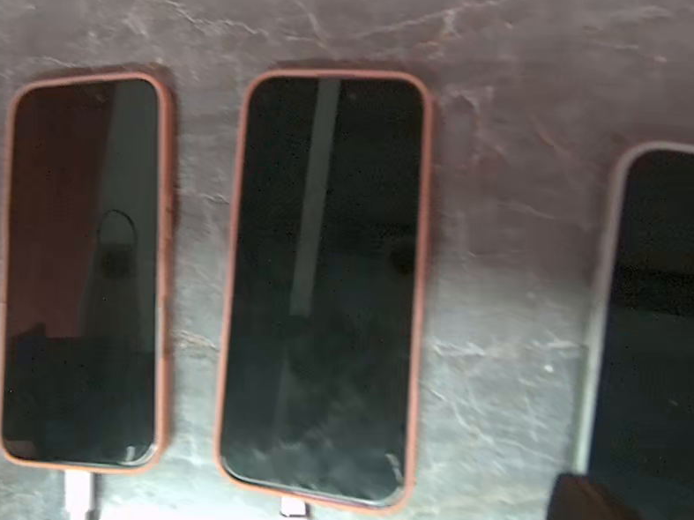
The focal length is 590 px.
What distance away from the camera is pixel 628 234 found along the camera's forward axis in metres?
0.22

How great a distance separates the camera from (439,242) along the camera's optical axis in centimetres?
23.6

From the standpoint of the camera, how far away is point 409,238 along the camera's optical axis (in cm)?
22.9

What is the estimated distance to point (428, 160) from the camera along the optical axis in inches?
9.05

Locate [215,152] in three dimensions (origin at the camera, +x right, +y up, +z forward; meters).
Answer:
(-0.057, 0.043, 0.244)

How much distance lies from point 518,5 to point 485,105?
39mm

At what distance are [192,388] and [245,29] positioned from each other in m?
0.14

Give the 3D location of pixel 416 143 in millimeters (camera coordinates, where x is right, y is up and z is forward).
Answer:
(25, 43, 230)

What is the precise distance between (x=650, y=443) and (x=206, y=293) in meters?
0.16

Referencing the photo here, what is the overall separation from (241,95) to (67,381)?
132mm

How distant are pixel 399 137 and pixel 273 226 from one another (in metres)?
0.06

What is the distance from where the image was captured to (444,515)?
0.23 m

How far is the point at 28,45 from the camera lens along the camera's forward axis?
0.25 metres

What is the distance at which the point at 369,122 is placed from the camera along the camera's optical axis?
0.23 meters

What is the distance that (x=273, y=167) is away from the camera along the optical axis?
0.23 m

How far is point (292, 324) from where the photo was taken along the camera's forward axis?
23.3 centimetres

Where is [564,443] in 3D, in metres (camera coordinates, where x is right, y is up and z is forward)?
(0.073, -0.058, 0.231)

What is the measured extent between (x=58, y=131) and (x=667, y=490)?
25.8 cm
